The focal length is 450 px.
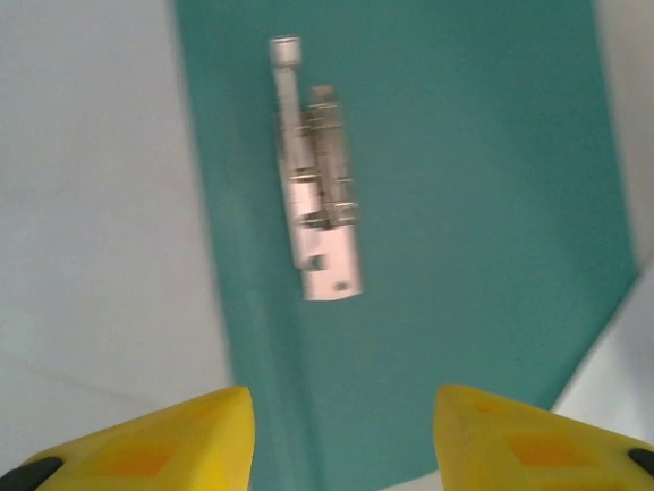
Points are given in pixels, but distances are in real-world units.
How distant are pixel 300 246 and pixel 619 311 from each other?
0.724ft

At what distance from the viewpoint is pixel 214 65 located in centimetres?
22.5

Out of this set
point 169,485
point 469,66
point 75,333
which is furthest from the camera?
point 469,66

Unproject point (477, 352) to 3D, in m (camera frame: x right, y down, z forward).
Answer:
(0.089, 0.063, 0.260)

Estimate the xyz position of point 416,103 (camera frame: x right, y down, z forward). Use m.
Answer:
(0.052, -0.082, 0.255)

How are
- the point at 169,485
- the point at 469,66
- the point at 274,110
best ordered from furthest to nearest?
the point at 469,66, the point at 274,110, the point at 169,485

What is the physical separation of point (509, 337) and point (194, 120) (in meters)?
0.216

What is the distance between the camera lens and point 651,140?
12.02 inches

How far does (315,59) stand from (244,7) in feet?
0.147

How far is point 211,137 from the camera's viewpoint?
22.4 cm

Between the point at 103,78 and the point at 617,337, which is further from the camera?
the point at 617,337

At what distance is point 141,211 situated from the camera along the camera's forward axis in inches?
8.41

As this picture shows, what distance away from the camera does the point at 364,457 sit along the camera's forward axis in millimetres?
238

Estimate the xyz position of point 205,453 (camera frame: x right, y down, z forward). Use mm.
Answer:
(-18, 31, 66)

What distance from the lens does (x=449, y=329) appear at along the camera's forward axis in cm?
25.5

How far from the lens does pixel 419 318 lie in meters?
0.250

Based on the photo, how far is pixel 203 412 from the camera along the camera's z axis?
80mm

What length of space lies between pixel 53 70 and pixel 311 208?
136mm

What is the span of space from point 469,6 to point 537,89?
0.067 metres

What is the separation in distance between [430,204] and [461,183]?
0.025 meters

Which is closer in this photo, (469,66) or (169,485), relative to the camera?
(169,485)

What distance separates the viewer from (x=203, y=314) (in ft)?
0.720

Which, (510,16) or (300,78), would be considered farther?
(510,16)
